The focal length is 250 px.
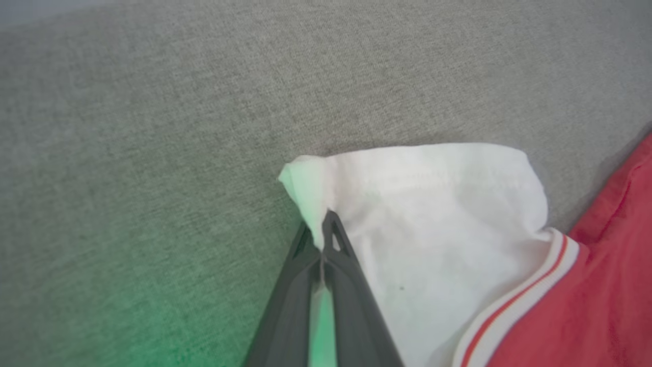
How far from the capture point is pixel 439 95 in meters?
0.113

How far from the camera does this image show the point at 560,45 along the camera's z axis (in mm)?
158

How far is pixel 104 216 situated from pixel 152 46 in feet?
0.179

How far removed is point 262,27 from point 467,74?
10.0cm

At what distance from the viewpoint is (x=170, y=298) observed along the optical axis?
70 mm

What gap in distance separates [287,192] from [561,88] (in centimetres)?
18.8

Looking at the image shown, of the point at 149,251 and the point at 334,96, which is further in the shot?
the point at 334,96

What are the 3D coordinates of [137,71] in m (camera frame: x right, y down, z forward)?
(-0.058, -0.038, 0.074)

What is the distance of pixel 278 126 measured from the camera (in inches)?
3.39

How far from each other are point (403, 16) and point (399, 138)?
0.062m

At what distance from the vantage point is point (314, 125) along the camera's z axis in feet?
0.297

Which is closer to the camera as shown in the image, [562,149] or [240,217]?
[240,217]

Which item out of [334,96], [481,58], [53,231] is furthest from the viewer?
[481,58]

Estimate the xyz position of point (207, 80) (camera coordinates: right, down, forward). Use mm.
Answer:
(-39, -37, 80)

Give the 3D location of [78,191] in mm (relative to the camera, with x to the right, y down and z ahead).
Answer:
(-68, -1, 65)

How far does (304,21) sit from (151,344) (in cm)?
12.1

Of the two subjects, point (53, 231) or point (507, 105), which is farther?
point (507, 105)

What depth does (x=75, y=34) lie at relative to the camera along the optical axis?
0.229 ft

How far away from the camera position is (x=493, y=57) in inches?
5.19

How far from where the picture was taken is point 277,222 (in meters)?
0.082

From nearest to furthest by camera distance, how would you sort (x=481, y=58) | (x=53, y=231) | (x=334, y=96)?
(x=53, y=231)
(x=334, y=96)
(x=481, y=58)

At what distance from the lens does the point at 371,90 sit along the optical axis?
0.332 ft

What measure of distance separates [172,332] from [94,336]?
1.9cm
